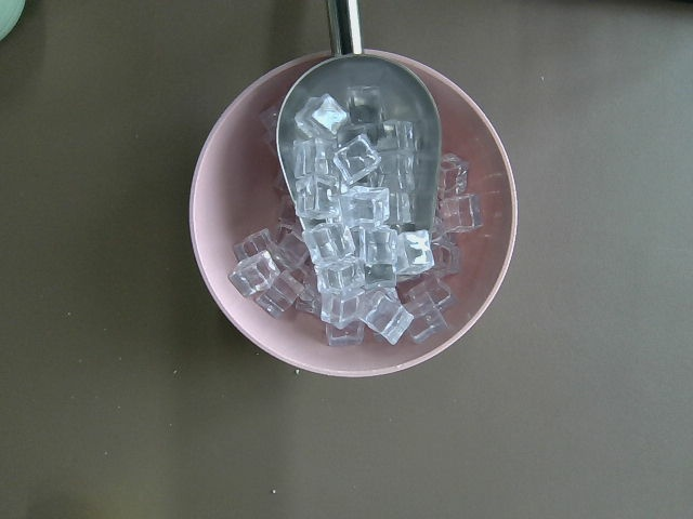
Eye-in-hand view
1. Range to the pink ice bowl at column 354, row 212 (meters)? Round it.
Around 0.30 meters.
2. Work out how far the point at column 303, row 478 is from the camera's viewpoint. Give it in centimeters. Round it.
That's 40 centimeters.
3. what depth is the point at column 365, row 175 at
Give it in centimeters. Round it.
It's 30 centimeters away.
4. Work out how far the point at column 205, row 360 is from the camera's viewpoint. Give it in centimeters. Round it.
It's 40 centimeters away.
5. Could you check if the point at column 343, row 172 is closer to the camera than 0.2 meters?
No.
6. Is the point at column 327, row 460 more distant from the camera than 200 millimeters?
Yes.
